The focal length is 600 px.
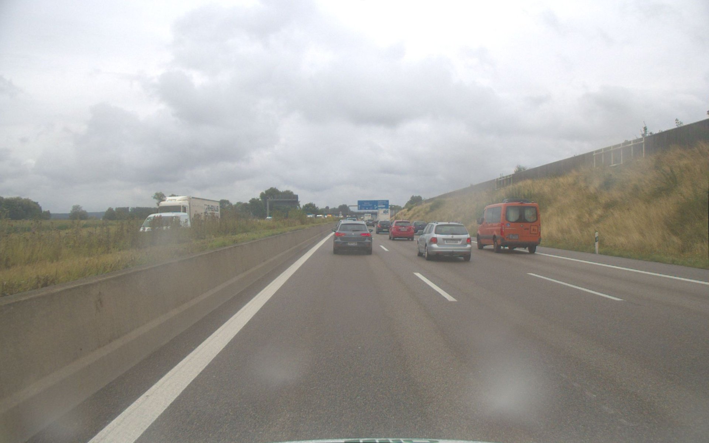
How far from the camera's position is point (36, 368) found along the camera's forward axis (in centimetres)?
431

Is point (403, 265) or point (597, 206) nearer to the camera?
point (403, 265)

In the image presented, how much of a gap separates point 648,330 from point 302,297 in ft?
20.1

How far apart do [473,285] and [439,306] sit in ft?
12.5

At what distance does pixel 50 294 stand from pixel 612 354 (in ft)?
19.6

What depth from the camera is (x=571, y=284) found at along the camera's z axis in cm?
1470

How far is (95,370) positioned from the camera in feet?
16.9

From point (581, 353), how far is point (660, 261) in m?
18.2

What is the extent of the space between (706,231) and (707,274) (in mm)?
11536

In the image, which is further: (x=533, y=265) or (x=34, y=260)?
(x=533, y=265)

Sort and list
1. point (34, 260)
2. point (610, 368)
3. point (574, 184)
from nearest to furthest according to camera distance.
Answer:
point (610, 368) < point (34, 260) < point (574, 184)

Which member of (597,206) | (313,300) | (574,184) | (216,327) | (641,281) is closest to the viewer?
(216,327)

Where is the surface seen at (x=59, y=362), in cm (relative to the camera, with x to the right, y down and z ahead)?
(-232, 106, 460)

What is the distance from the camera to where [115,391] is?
530cm

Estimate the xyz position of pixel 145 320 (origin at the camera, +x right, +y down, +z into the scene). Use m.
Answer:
(-2.40, 1.09, 6.66)

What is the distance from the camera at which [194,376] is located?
5.74 metres

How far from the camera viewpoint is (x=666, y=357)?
690 cm

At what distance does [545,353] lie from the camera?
22.6 feet

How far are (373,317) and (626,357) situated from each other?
374 cm

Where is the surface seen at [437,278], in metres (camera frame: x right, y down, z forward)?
(2.06, 1.54, 15.93)

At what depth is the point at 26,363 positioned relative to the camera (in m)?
4.18

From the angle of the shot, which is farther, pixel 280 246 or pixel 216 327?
pixel 280 246

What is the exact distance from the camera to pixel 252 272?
14.1 metres
